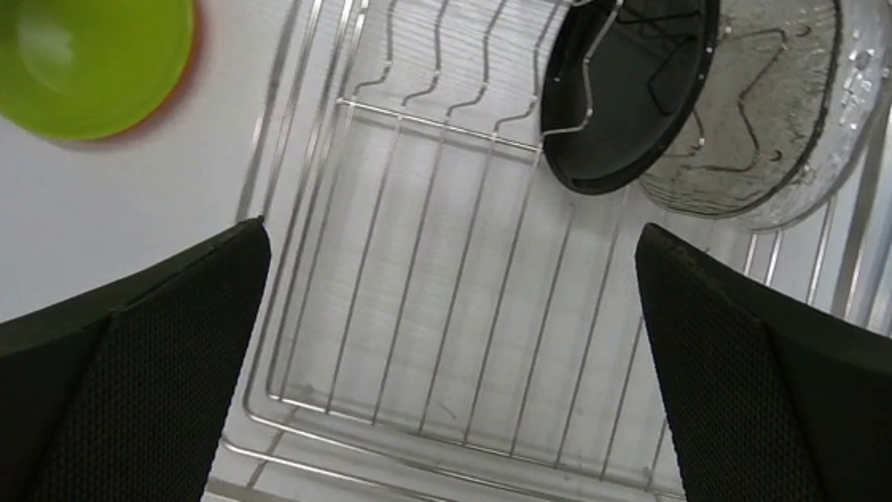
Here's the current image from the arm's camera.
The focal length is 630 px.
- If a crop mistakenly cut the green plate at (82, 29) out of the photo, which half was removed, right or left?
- Left
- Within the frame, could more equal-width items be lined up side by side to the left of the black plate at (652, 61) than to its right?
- Yes
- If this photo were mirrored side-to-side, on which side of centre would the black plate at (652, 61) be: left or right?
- Left
